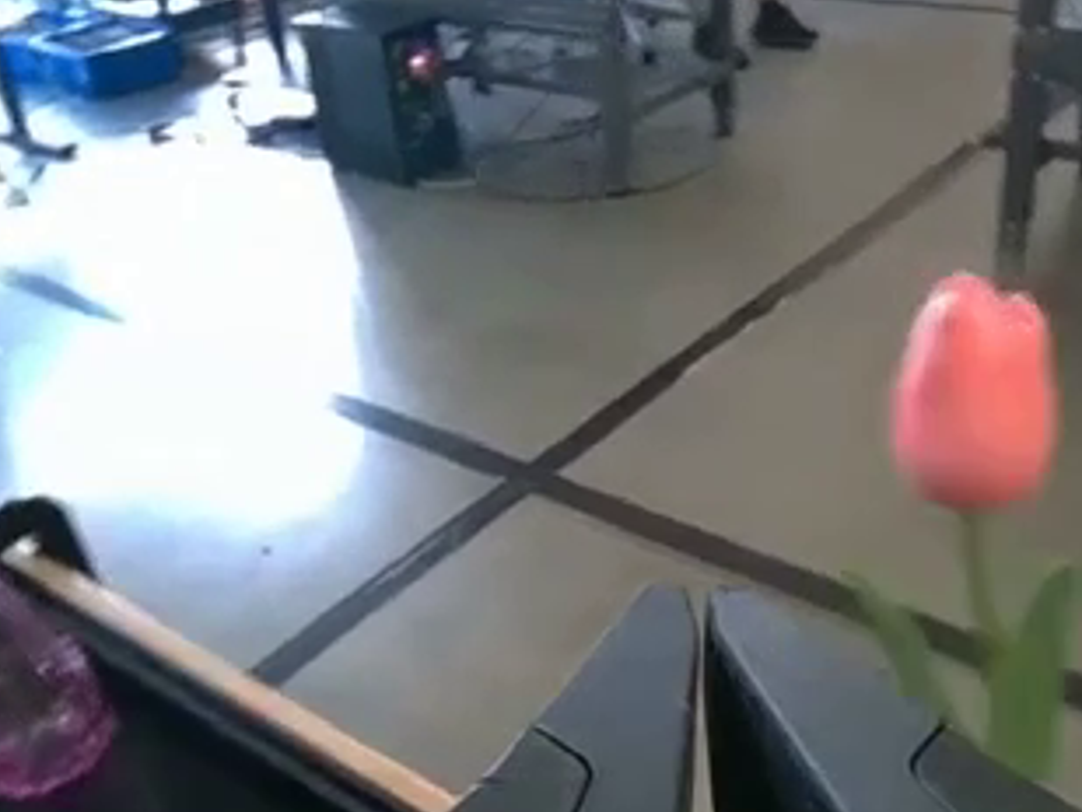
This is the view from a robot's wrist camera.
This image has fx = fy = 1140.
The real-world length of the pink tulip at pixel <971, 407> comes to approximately 5 centimeters.
